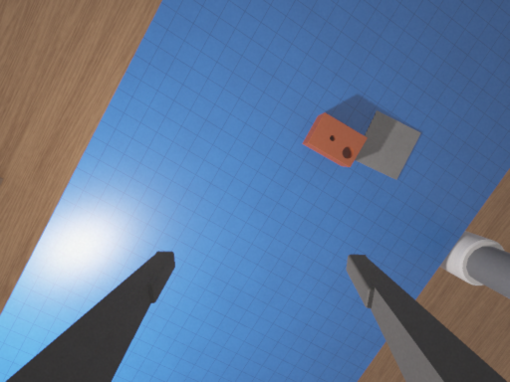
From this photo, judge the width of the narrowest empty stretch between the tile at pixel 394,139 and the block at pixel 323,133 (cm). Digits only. 0.9
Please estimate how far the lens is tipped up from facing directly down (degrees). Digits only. 10
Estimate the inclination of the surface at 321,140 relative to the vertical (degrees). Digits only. 90
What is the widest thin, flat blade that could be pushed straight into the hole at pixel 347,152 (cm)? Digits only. 1.9
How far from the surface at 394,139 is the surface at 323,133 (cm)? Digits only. 14.1
